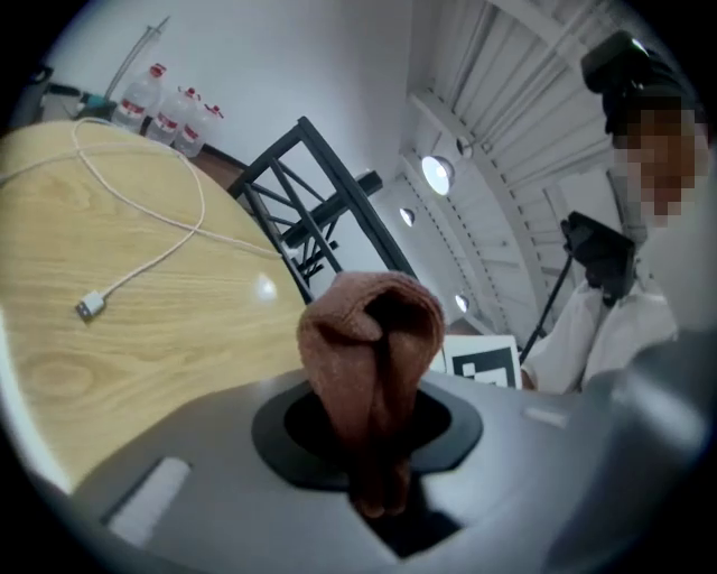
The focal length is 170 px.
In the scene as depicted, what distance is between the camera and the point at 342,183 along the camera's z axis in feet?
1.837

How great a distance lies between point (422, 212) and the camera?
383.0cm

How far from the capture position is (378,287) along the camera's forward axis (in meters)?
0.060

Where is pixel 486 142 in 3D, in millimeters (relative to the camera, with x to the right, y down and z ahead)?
(1495, -1619, 1388)

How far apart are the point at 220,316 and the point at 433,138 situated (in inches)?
132.76

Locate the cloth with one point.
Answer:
(370, 349)

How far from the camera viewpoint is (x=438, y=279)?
4.068 m

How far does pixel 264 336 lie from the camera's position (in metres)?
0.225

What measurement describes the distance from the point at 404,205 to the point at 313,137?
12.282 ft

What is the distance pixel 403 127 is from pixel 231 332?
337.2cm

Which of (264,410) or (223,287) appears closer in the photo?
(264,410)

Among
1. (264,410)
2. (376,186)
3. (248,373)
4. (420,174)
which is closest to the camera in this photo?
(264,410)

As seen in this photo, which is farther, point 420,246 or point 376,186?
point 420,246

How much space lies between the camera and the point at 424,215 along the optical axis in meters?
3.841

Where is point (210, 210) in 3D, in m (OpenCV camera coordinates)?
(-0.261, -0.124, 0.230)

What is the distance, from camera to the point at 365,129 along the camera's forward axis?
6.417ft

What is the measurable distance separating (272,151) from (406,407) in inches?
34.45

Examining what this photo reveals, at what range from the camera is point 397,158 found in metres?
3.045
